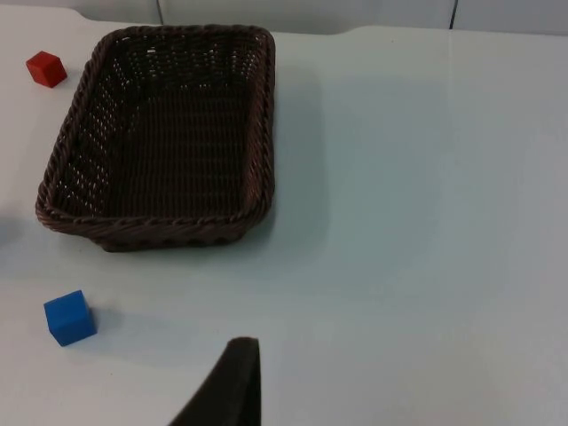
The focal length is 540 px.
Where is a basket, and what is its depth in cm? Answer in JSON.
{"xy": [262, 114], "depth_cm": 51.0}
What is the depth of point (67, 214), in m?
0.433
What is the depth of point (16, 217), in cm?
52.1
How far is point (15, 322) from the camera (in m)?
0.447
